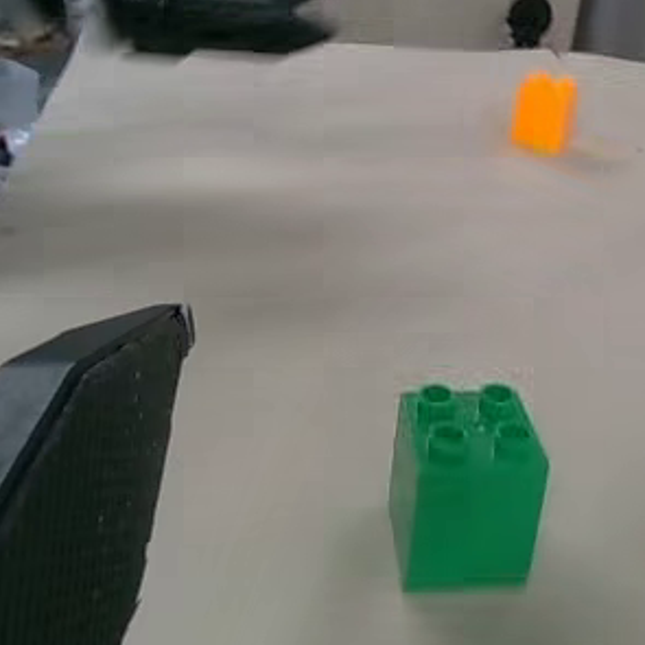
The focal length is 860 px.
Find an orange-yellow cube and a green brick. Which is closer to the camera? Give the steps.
Orange-yellow cube: at (543, 114), depth ≈ 52.9 cm
Green brick: at (471, 464), depth ≈ 19.9 cm
Depths: 19.9 < 52.9
Answer: green brick
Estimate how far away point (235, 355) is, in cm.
29.2
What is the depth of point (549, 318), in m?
0.34
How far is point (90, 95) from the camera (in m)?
0.53
